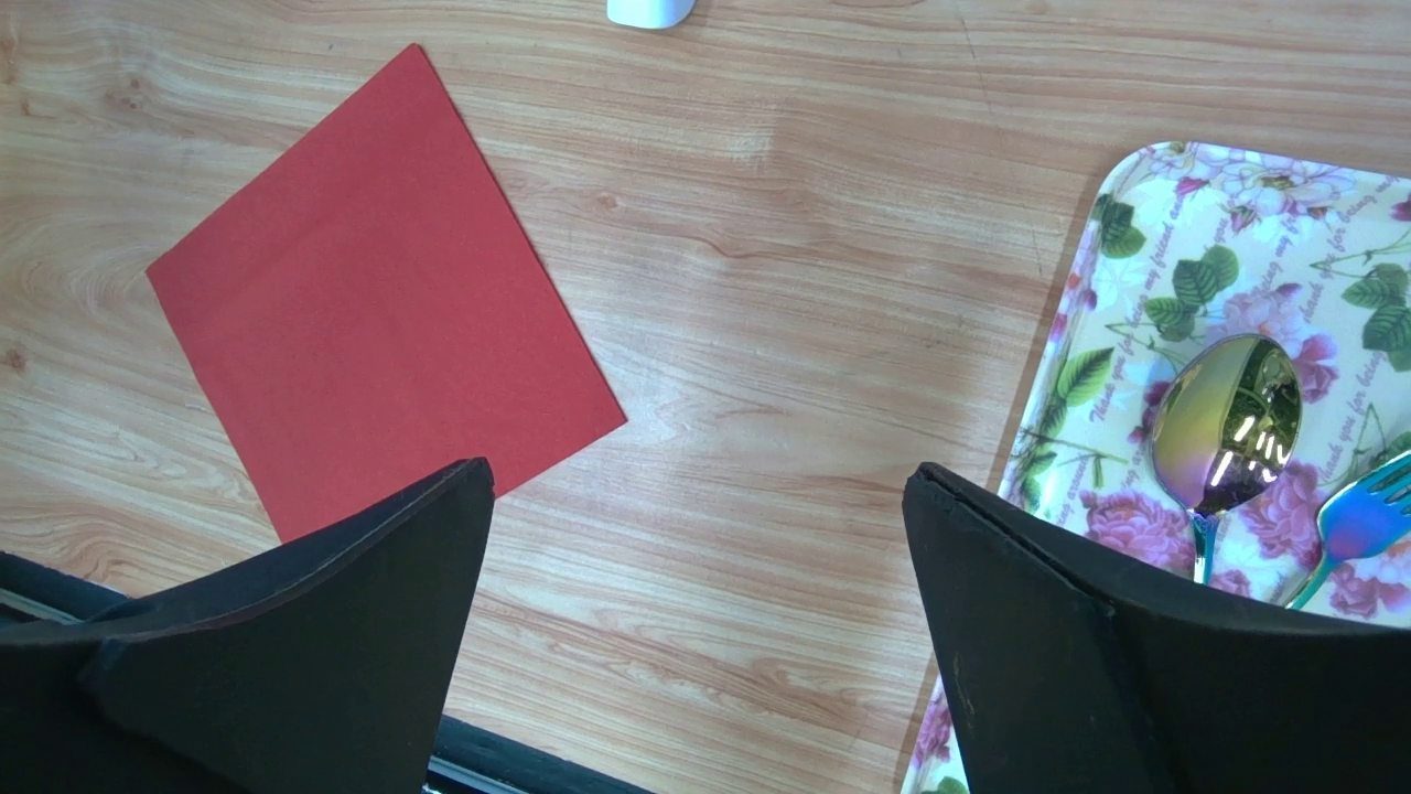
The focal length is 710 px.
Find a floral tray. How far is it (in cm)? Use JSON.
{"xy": [1241, 240], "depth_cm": 25.2}
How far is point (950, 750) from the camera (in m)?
0.285
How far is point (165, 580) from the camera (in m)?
0.392
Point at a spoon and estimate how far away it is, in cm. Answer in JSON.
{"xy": [1231, 404], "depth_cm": 22.8}
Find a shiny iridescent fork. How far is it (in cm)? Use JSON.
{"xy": [1364, 516], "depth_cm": 24.8}
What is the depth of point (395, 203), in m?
0.338
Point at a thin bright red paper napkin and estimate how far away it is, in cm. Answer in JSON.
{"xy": [384, 345], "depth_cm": 34.5}
